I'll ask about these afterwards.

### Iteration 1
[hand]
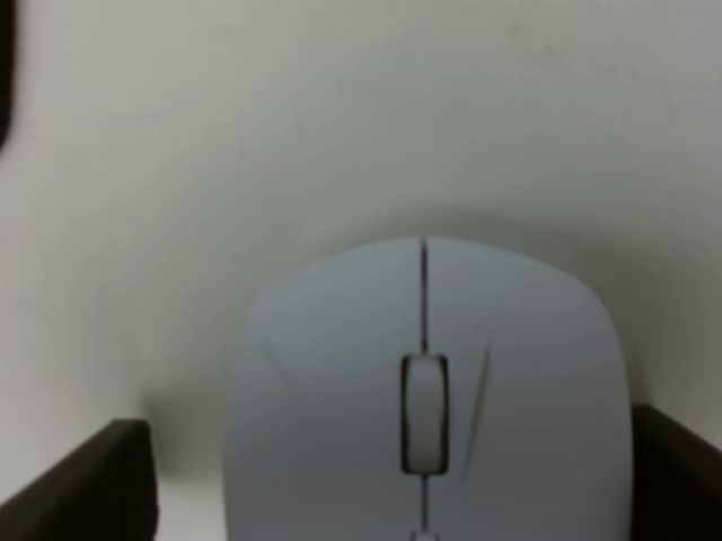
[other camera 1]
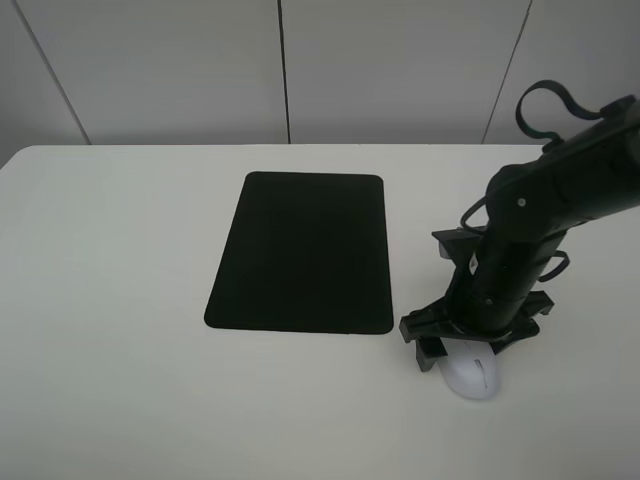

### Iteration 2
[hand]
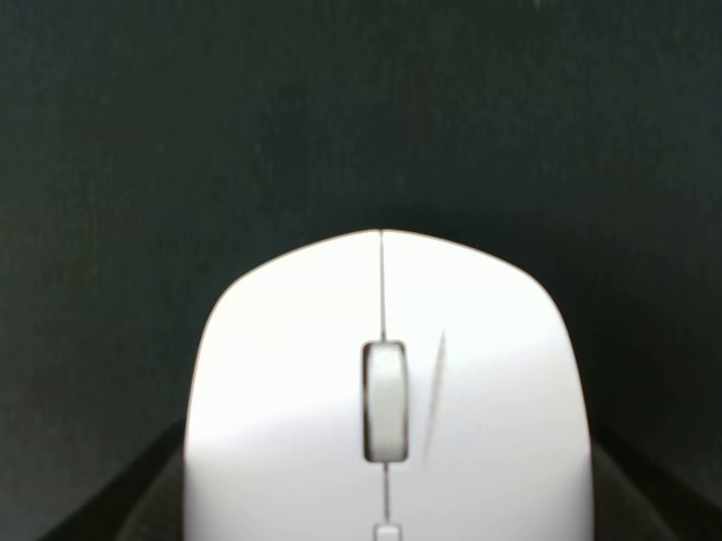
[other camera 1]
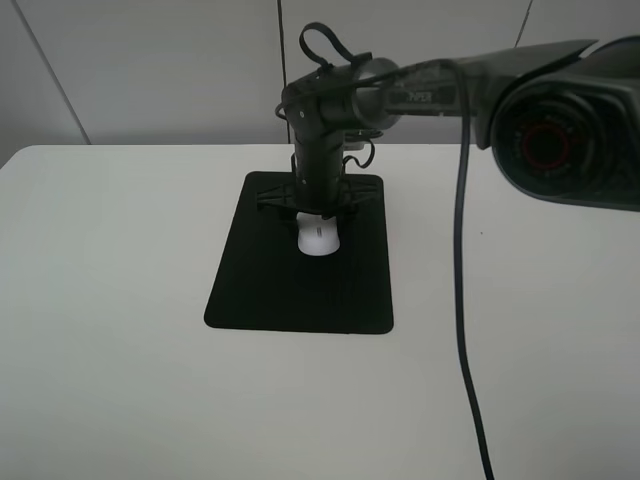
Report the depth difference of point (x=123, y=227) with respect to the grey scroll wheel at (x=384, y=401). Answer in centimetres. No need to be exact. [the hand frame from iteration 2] approximately 2cm
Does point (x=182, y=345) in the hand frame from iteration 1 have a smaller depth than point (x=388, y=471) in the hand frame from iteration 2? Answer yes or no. no
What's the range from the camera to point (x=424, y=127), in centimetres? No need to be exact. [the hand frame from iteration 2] approximately 11cm
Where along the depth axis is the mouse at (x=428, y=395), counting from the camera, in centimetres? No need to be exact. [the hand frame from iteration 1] approximately 10cm
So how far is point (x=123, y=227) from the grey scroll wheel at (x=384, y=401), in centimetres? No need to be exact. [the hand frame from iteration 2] approximately 5cm
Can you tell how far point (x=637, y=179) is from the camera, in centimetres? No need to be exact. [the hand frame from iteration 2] approximately 11cm
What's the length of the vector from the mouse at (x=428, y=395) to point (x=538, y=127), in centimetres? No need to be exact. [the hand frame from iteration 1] approximately 4cm
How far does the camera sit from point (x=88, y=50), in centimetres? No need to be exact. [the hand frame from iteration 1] approximately 10cm
